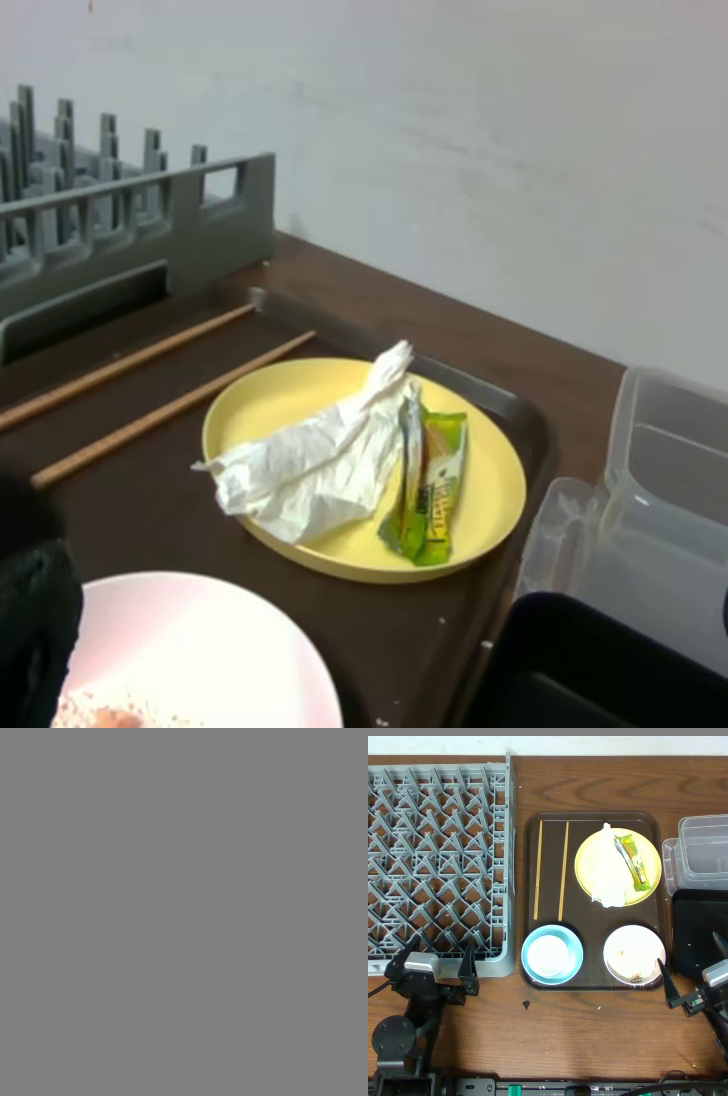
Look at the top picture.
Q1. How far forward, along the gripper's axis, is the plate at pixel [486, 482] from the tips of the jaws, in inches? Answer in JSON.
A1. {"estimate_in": 9.7}

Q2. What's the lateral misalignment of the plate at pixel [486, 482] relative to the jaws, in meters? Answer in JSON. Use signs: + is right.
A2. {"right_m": 0.051}

